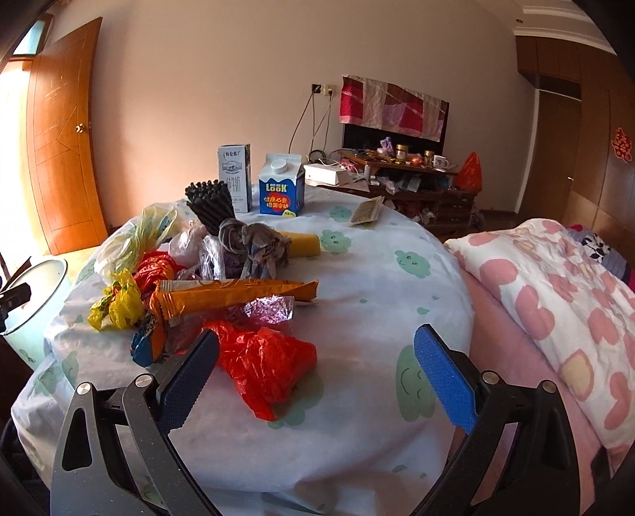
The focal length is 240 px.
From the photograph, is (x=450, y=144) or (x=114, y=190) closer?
(x=114, y=190)

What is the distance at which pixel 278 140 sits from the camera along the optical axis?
1593 millimetres

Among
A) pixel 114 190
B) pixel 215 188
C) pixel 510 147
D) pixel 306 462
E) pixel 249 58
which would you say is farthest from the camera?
pixel 510 147

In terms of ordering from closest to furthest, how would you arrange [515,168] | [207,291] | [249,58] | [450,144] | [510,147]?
[207,291] < [249,58] < [450,144] < [510,147] < [515,168]

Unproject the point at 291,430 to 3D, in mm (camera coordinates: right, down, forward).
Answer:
(-14, 108, 128)

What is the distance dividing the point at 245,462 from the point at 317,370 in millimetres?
89

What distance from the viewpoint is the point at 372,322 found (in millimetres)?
221

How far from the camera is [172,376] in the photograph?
69 millimetres

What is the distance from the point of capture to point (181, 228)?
270 millimetres

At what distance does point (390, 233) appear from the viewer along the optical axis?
38.0cm

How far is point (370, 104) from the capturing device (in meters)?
1.428

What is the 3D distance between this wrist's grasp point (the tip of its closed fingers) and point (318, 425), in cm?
7.0

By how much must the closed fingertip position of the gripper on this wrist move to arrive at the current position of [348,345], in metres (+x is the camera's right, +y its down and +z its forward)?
(0.027, 0.034, 0.066)

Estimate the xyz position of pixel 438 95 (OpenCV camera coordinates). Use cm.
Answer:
(106.2, -140.7, 154.6)

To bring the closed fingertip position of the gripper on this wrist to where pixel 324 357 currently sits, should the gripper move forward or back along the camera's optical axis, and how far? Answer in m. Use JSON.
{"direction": "forward", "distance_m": 0.054}

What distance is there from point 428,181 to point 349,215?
1.550m

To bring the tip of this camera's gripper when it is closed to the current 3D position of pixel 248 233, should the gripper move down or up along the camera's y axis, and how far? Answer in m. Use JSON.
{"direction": "up", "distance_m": 0.062}

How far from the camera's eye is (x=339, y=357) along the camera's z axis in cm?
18.4

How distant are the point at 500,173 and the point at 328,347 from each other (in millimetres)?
3146

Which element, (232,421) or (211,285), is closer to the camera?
(232,421)

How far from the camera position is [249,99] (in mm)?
1385

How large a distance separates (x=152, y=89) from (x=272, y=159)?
1.613m

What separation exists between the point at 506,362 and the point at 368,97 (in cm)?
169.7

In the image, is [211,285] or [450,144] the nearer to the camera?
[211,285]

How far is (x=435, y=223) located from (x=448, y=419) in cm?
192.1

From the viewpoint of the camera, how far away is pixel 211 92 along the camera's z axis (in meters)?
1.279

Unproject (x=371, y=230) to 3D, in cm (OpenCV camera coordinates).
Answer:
(9.4, -5.0, 39.0)
